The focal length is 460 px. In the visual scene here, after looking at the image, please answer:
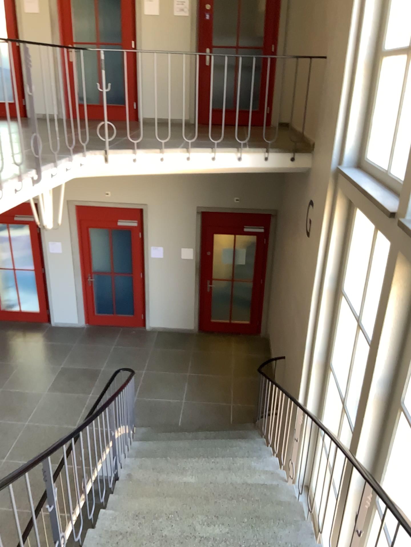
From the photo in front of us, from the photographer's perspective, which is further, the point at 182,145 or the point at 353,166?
the point at 182,145

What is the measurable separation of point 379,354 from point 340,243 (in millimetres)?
1669

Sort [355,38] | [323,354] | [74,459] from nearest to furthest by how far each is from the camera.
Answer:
[74,459] < [355,38] < [323,354]

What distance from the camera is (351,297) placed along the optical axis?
13.3ft

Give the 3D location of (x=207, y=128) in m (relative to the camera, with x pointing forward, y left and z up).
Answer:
(4.84, -0.03, 1.47)

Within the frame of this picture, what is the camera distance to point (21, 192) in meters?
3.46

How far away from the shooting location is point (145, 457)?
463 cm

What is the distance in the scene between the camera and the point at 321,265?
183 inches

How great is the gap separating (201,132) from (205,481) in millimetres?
3460

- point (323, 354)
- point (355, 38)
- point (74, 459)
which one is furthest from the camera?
point (323, 354)

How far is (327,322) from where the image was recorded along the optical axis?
4633mm

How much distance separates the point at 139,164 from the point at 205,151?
2.40ft

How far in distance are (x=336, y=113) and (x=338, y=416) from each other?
9.02ft

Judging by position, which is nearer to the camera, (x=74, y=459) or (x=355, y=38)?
(x=74, y=459)

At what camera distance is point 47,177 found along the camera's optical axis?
3.86m

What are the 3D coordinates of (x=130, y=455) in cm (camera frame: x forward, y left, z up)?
(463, 75, -190)

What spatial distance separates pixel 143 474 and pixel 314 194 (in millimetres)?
3308

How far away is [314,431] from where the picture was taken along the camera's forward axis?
3637mm

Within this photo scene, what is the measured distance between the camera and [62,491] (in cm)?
266

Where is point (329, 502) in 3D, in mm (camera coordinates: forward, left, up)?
(3045, -831, -1562)

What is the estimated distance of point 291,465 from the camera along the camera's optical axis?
434cm

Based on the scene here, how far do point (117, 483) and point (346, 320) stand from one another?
2513 millimetres
